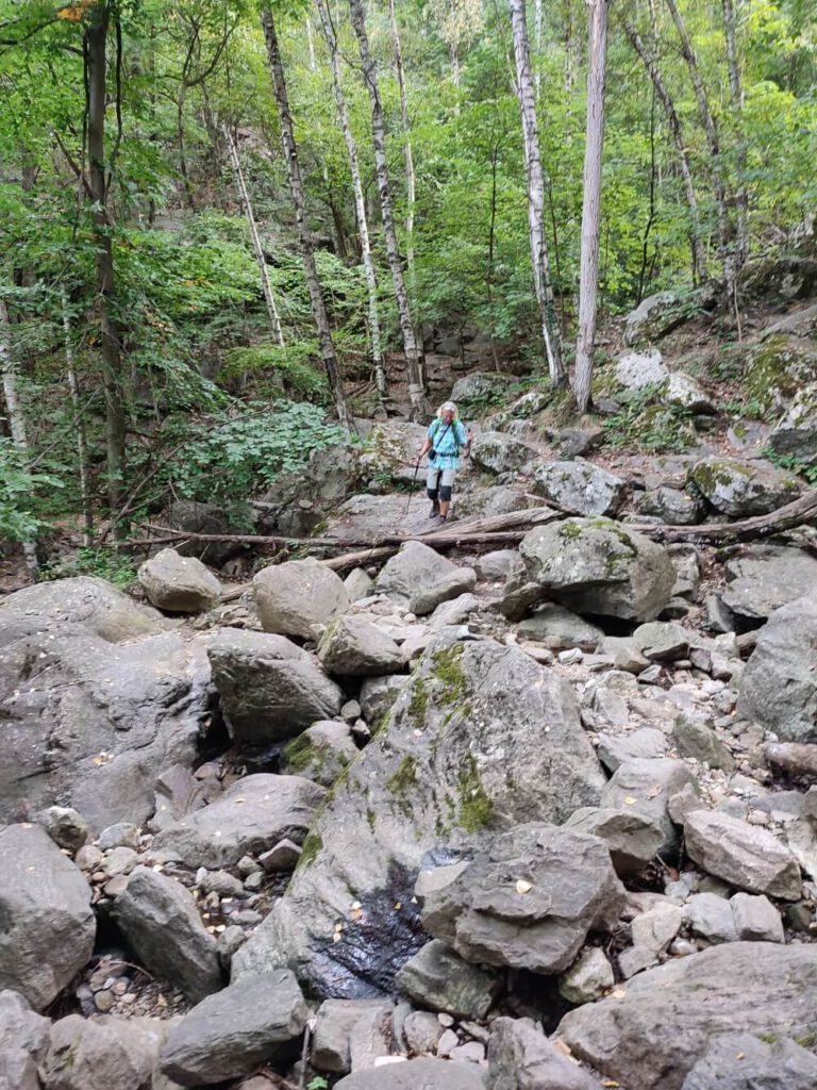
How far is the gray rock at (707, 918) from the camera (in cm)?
291.8
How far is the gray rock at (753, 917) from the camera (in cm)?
283.7
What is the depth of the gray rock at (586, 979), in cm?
275.0
